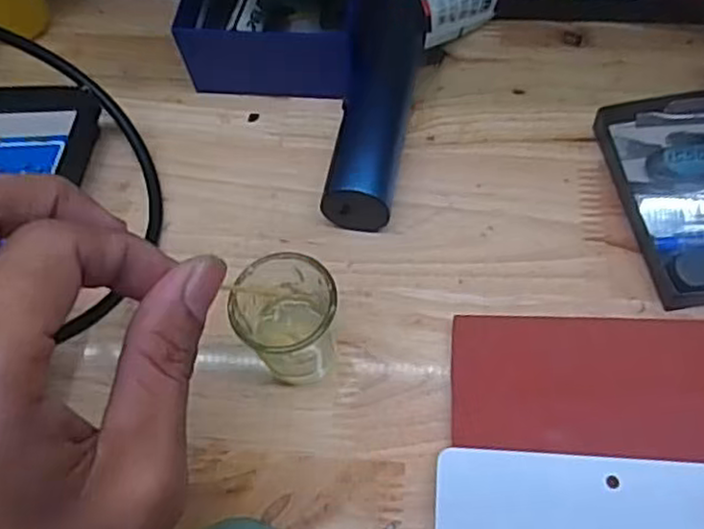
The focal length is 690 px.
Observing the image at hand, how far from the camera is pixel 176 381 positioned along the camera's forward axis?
18.7 centimetres

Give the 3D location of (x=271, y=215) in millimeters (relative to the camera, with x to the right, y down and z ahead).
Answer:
(-36, -22, 313)

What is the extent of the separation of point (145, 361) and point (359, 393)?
106mm

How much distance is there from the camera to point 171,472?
17.7 centimetres

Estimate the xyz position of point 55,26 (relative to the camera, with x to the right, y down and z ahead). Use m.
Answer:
(-0.159, -0.128, 0.374)

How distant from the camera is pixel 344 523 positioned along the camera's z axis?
0.825 feet

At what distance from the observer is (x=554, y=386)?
25.9 cm

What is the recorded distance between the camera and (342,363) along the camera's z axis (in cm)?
27.8

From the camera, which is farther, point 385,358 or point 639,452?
point 385,358

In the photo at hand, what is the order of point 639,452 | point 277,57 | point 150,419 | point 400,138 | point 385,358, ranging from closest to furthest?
point 150,419 → point 639,452 → point 385,358 → point 400,138 → point 277,57

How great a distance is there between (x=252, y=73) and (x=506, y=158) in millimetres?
134

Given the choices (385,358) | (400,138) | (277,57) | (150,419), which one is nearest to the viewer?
(150,419)

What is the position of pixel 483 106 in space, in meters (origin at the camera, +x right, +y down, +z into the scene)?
(0.065, -0.077, 0.330)

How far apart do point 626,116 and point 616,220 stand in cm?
5.4

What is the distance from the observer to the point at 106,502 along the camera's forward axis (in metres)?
0.166

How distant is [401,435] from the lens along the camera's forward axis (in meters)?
0.263

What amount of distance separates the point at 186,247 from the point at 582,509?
0.620 ft

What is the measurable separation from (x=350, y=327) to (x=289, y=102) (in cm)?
12.4

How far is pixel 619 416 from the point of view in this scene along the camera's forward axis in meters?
0.253

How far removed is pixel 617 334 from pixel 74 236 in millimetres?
198

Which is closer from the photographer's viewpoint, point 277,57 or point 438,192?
point 438,192

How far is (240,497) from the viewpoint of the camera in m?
0.258
